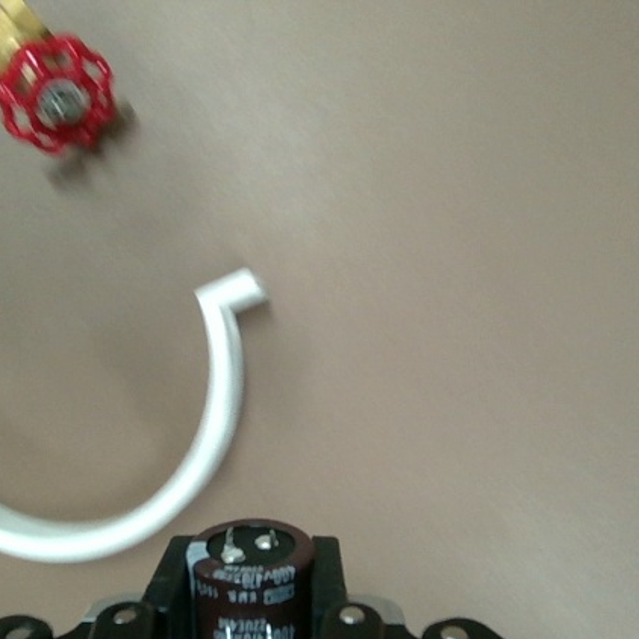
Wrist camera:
Against the red handwheel, is the brown cylindrical capacitor farther from or nearer to the camera? Reply farther or closer.
Answer:
Closer.
In this wrist-camera shot, is the brown cylindrical capacitor to the right or the left of the red handwheel?
Answer:
Right.
Is the red handwheel too wide for the robot's fingers, which open to 10cm? Write 1 for yes and 0 for no.
Answer:
0
Ignoring horizontal offset, is the brown cylindrical capacitor down or up from the red handwheel in the frame?
Answer:
Down.
